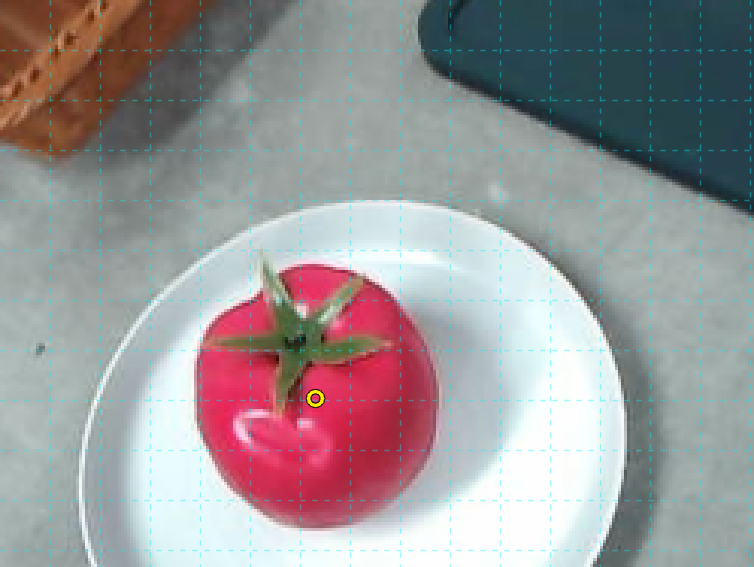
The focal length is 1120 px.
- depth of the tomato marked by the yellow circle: 33 cm
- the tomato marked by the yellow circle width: 8 cm
